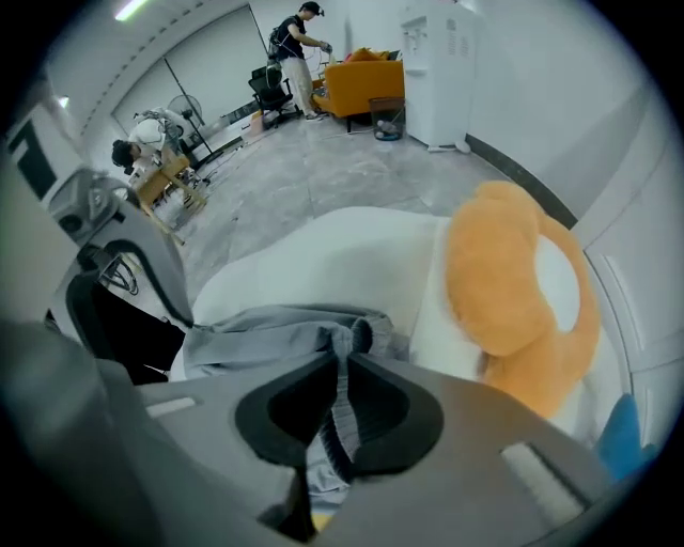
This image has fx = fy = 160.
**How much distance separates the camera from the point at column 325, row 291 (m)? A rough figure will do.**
0.17

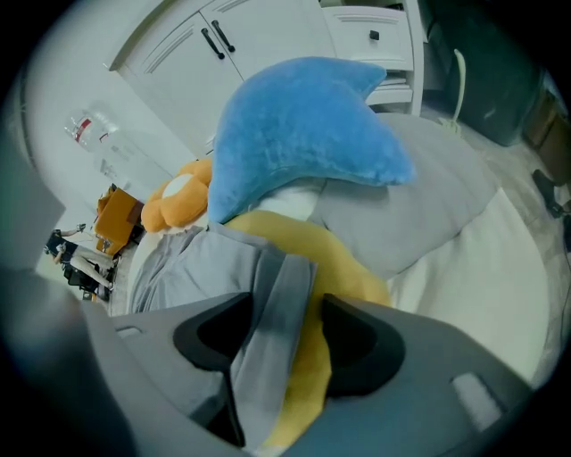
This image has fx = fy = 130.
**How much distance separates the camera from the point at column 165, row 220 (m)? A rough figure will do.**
0.28

